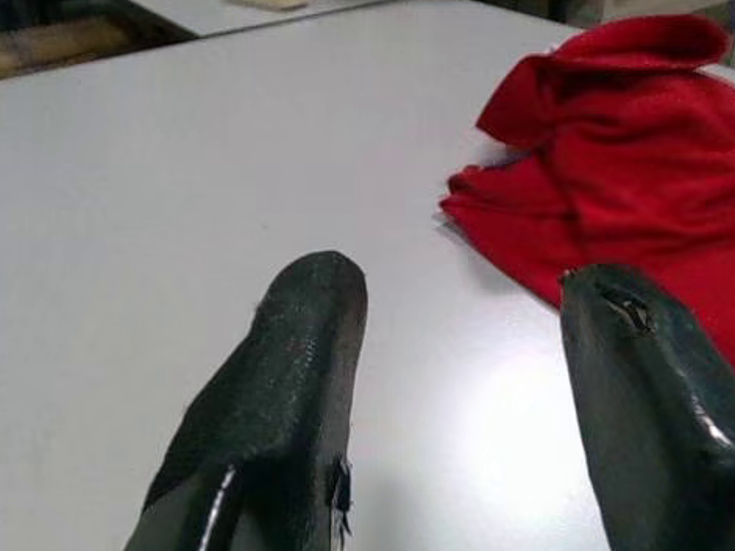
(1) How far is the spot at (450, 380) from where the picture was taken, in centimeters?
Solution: 24.7
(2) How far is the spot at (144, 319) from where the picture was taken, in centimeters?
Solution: 29.0
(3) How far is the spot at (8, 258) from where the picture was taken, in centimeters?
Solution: 33.9
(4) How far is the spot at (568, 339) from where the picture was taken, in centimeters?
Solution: 9.8
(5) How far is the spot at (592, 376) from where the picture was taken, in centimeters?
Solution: 8.5
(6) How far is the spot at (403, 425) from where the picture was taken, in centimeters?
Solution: 23.1
